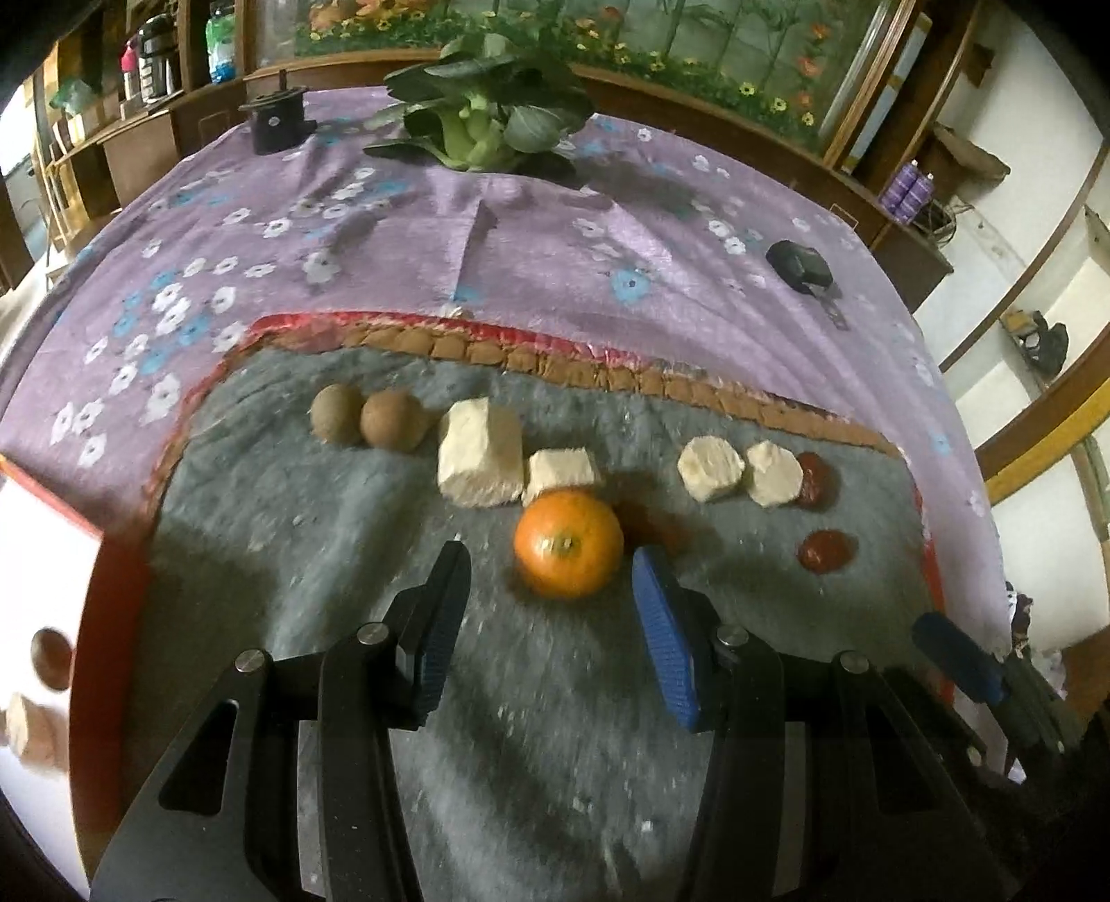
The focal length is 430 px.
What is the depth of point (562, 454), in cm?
13.8
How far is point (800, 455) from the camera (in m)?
0.175
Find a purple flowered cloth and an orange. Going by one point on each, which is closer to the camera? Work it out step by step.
Purple flowered cloth: pixel (649, 261), depth ~ 25.1 cm
Orange: pixel (568, 543), depth ~ 11.9 cm
Compare the depths: 11.9 < 25.1
Answer: orange
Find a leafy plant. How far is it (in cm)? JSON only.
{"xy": [491, 105], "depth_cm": 22.3}
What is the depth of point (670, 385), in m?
0.184
